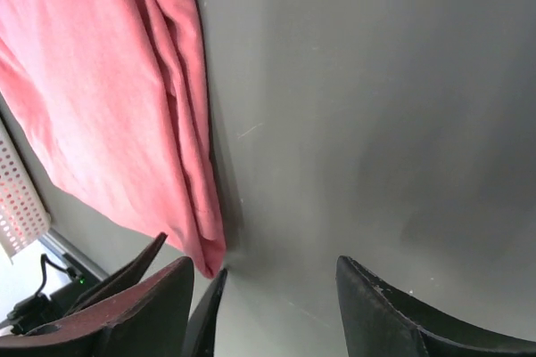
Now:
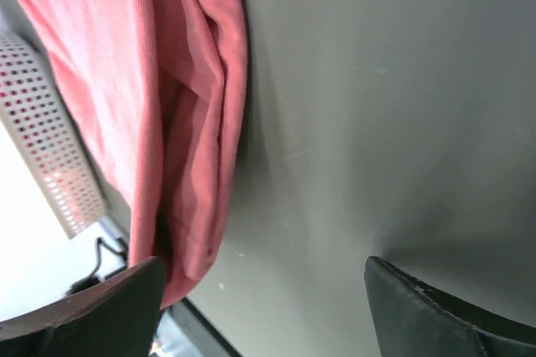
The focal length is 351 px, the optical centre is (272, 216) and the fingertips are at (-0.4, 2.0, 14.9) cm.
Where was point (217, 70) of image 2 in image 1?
[175, 65]
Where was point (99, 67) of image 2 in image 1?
[57, 66]
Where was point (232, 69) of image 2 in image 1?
[192, 63]
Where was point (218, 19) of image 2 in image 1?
[176, 19]
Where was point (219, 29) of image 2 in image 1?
[177, 28]
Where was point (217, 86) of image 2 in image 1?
[178, 80]
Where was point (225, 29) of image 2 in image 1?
[183, 28]
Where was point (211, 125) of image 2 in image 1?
[185, 114]
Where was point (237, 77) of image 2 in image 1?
[198, 70]
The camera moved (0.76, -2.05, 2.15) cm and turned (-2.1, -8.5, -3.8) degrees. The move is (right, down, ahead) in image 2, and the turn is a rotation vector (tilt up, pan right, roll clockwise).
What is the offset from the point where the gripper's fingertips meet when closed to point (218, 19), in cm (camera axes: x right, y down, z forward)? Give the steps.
In image 1: (176, 19)
Lens distortion: small
Without the rotation = (176, 19) rotated by (2.1, 8.5, 3.8) degrees = (242, 3)
Parallax in x = 242 - 218 = 24 px
Pixels from centre = 242 - 272 = -30 px
Depth = (focal length * move right - pixels from centre * move ahead) / parallax = (351 * 0.76 - (-30) * 2.15) / 24 = (266.76 - (-64.5)) / 24 = 331.26 / 24 = 13.8 cm
Right of the camera ≈ -2.2 cm
Down from the camera ≈ -7.9 cm
From the fingertips = (right, down, depth) - fingertips = (-2.2, -7.9, 13.8) - (-0.4, 2.0, 14.9) = (-1.8, -9.9, -1.1) cm
If I closed now, would that point be between the fingertips? no
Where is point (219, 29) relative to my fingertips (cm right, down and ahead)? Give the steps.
In image 1: (177, 28)
Lens distortion: small, but the parallax is too slight for a reliable depth
Depth by eye ≈ 14.3 cm
Right of the camera = (x - centre x) * depth / focal length = (219 - 272) * 14.3 / 351 = -2.2 cm
Down from the camera = (y - centre y) * depth / focal length = (29 - 216) * 14.3 / 351 = -7.6 cm
From the fingertips = (right, down, depth) - fingertips = (-2.2, -7.6, 14.3) - (-0.4, 2.0, 14.9) = (-1.8, -9.6, -0.6) cm
If I closed now, would that point be between the fingertips? no
